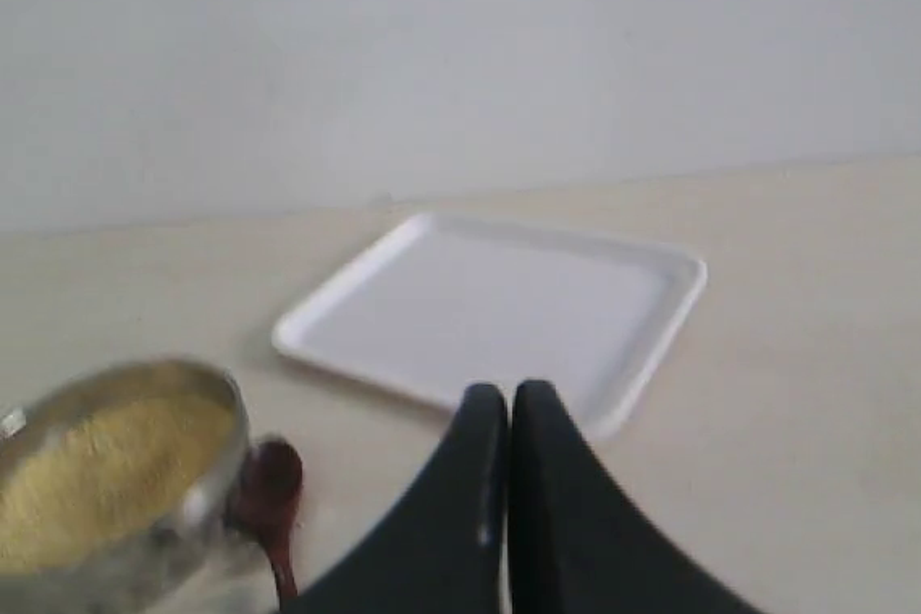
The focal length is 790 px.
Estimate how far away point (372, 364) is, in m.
0.52
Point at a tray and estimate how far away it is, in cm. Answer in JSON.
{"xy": [458, 301], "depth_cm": 56.9}
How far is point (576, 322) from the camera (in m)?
0.53
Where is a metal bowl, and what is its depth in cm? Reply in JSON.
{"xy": [91, 595], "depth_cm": 32.9}
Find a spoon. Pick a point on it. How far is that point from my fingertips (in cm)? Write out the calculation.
Where the fingertips would meet: at (510, 437), depth ≈ 12.0 cm
Spoon: at (264, 506), depth ≈ 40.6 cm
Forward = object depth - fingertip depth = 40.6 - 12.0 = 28.6 cm
Right of the fingertips ≈ -12.6 cm
Down from the fingertips ≈ 11.0 cm
Straight-line distance = sqrt(forward^2 + right^2 + down^2) = sqrt(28.6^2 + (-12.6)^2 + 11.0^2) = 33.1 cm
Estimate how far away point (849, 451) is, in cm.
40.3
